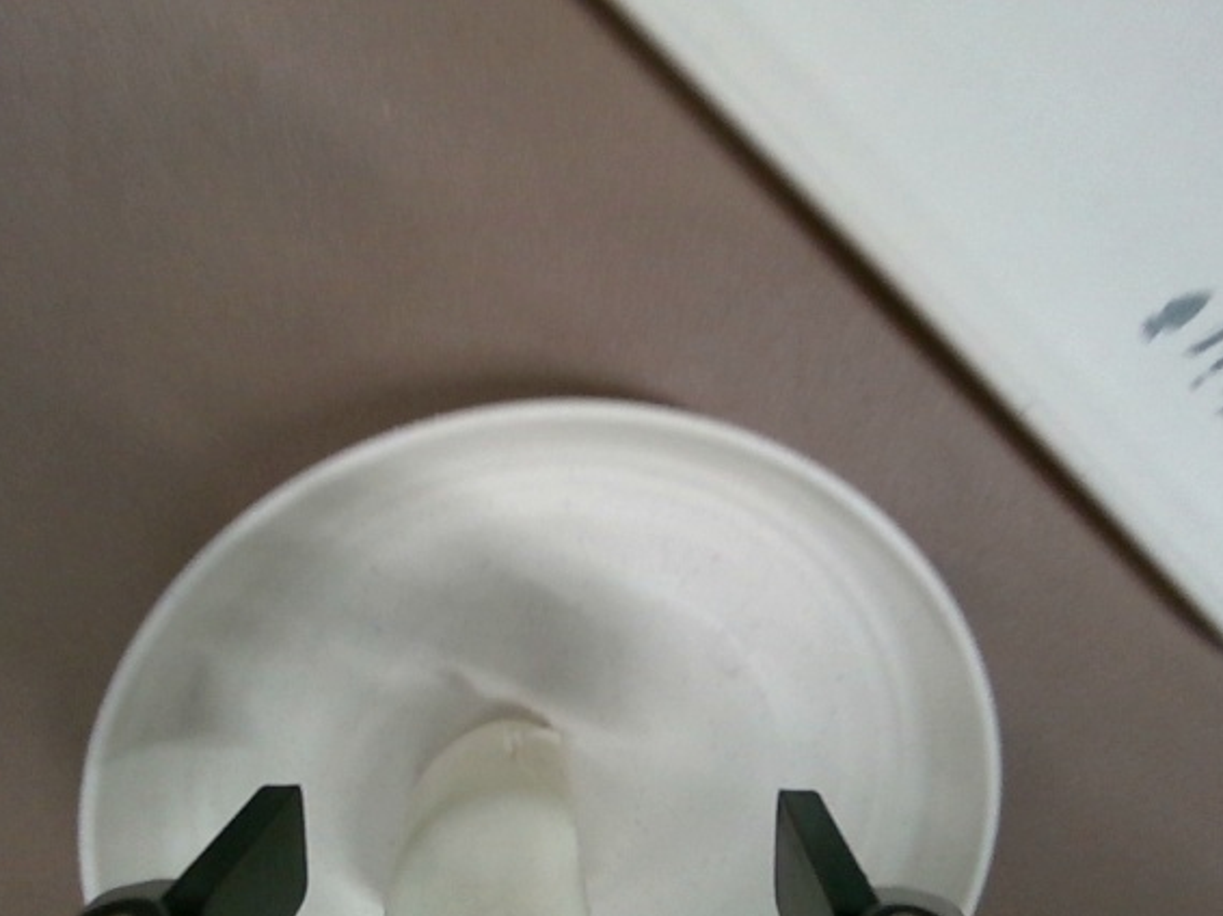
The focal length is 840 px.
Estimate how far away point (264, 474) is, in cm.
17.5
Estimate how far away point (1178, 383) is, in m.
0.19
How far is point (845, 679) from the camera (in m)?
0.19
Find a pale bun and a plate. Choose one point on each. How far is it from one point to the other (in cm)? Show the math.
Pale bun: pixel (493, 895), depth ≈ 14.7 cm
Plate: pixel (543, 443), depth ≈ 16.7 cm
Difference across the image ≈ 8.2 cm
Depth difference = 16.7 - 14.7 = 2.0 cm
Straight-line distance = √(difference across the image² + depth difference²) = √(8.2² + 2.0²) = 8.4 cm
